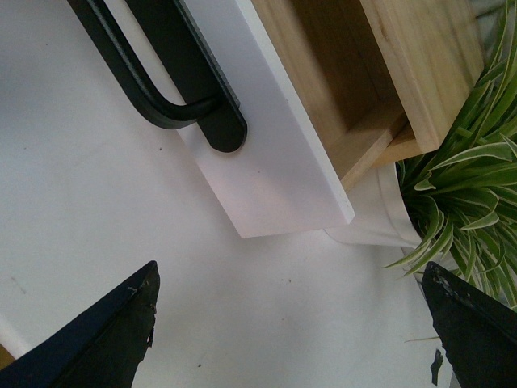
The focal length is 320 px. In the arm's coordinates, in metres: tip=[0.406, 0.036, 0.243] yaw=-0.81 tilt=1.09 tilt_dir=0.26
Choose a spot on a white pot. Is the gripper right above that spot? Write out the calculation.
White pot: pixel (380, 219)
Where the gripper would land: (80, 295)
Offset right in the picture ≈ 0.257 m
Offset up in the picture ≈ 0.093 m
Picture right, in the arm's axes = (cos(yaw), sin(yaw)) = (cos(-0.81), sin(-0.81)) = (0.689, -0.724)
Picture up, in the arm's axes = (-sin(yaw), cos(yaw)) = (0.724, 0.689)
Move = offset right × picture right + offset up × picture up = 0.257 × (0.689, -0.724) + 0.093 × (0.724, 0.689) = (0.244, -0.122) m
Target = tip + move = (0.406, 0.036) + (0.244, -0.122) = (0.650, -0.086) m
Length of the move = √(0.244² + (-0.122)²) = 0.273 m
Lined up (within 0.02 m)? 0.273 ≥ 0.02, so no
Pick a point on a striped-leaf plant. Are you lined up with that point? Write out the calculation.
Striped-leaf plant: pixel (468, 186)
Where the gripper would land: (80, 295)
Offset right in the picture ≈ 0.263 m
Offset up in the picture ≈ 0.108 m
Picture right, in the arm's axes = (cos(yaw), sin(yaw)) = (cos(-0.81), sin(-0.81)) = (0.689, -0.724)
Picture up, in the arm's axes = (-sin(yaw), cos(yaw)) = (0.724, 0.689)
Move = offset right × picture right + offset up × picture up = 0.263 × (0.689, -0.724) + 0.108 × (0.724, 0.689) = (0.259, -0.116) m
Target = tip + move = (0.406, 0.036) + (0.259, -0.116) = (0.665, -0.080) m
Length of the move = √(0.259² + (-0.116)²) = 0.284 m
Lined up (within 0.02 m)? 0.284 ≥ 0.02, so no
